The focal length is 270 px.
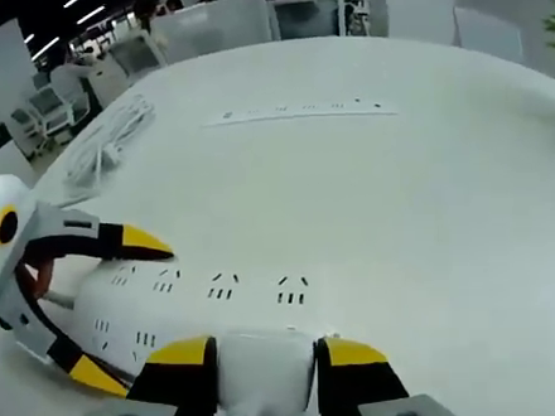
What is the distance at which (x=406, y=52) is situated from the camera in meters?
0.561

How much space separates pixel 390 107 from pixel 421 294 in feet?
0.923

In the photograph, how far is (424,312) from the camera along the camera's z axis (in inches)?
6.09

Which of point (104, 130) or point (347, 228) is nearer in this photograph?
point (347, 228)

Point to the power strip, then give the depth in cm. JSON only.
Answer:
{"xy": [223, 289], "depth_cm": 16.1}

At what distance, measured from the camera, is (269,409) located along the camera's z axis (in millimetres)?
76

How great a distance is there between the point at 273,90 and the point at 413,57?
39.4 cm

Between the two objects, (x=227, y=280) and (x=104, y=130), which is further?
(x=104, y=130)

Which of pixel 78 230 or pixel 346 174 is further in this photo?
pixel 346 174

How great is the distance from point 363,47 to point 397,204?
23.24 inches

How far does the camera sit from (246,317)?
0.485ft

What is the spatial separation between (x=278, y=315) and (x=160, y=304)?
0.080 m

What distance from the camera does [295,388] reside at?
0.261 feet

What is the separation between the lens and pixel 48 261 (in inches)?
6.81

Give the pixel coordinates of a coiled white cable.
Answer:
(109, 132)

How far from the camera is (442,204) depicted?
0.703 ft

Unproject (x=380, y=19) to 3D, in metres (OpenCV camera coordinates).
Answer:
(1.009, -1.850, 1.979)

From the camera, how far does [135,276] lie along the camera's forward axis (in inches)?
7.11

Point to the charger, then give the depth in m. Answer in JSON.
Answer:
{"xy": [266, 385], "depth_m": 0.080}

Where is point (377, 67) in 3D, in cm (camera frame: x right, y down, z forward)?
(21.0, -29.6, 47.4)
